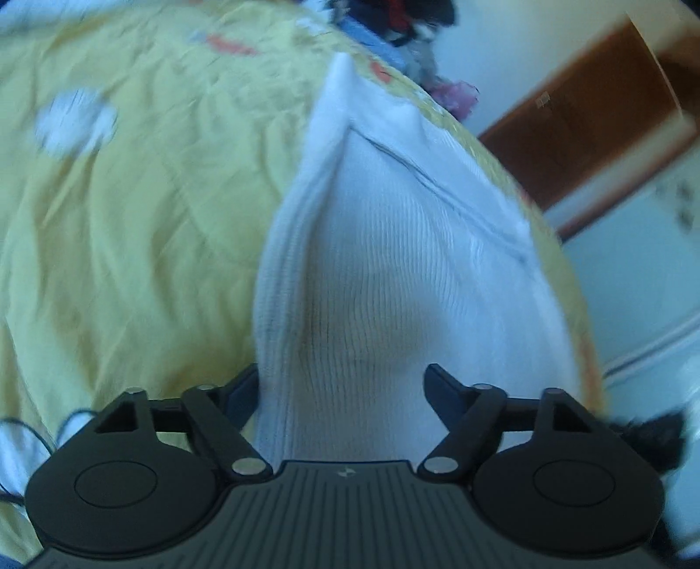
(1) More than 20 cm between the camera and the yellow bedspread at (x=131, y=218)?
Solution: No.
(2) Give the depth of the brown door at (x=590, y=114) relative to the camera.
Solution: ~171.6 cm.
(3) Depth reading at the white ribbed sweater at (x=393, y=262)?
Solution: ~25.1 cm.
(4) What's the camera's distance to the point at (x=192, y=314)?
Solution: ~14.3 cm.
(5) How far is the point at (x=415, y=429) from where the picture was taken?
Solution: ~19.1 cm.
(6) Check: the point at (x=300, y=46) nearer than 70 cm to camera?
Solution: Yes.
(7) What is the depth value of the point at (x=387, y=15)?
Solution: ~125.9 cm.
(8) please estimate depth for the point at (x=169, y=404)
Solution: ~8.7 cm.
